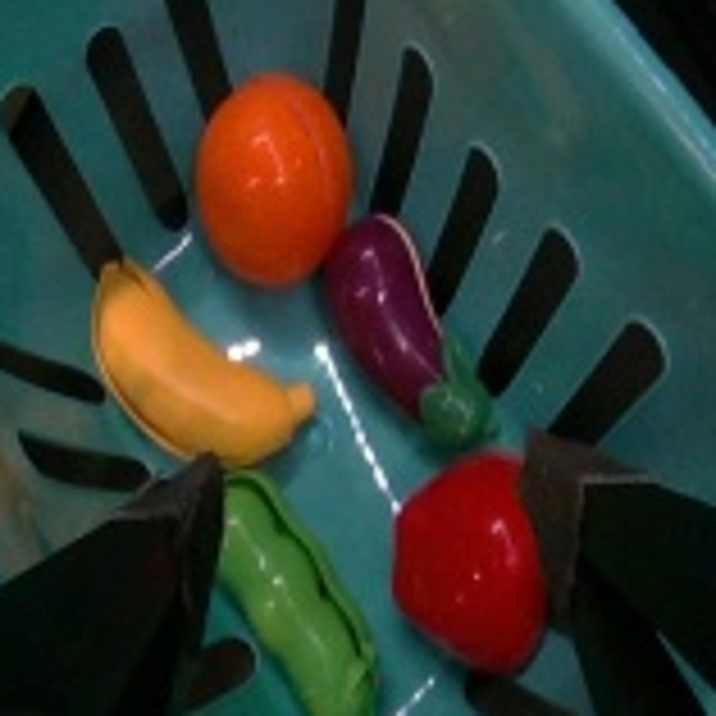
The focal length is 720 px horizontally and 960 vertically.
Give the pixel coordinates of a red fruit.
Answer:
(472, 563)

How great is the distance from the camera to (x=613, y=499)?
11.0cm

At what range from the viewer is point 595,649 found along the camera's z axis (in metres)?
0.117

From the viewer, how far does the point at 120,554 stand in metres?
0.101

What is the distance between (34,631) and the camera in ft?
0.270

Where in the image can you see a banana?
(189, 376)

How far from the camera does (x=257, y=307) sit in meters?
0.290

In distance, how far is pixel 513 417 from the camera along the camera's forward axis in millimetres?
282

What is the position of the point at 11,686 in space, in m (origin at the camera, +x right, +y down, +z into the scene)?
(-0.036, 0.026, 0.073)

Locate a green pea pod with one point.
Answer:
[303, 608]

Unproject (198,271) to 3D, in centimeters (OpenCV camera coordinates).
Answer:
(-6.6, -2.7, 29.4)

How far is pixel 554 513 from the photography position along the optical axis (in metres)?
0.130

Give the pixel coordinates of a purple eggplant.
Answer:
(399, 303)

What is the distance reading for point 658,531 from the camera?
0.328 feet
